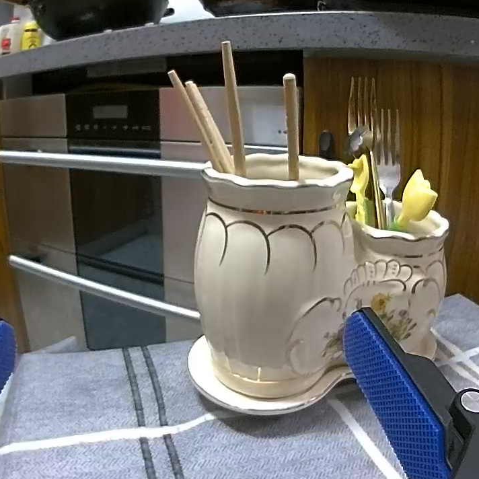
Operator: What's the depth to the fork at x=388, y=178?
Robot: The camera is 290 mm from the fork at x=388, y=178.
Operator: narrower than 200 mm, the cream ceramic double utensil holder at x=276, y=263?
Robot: yes
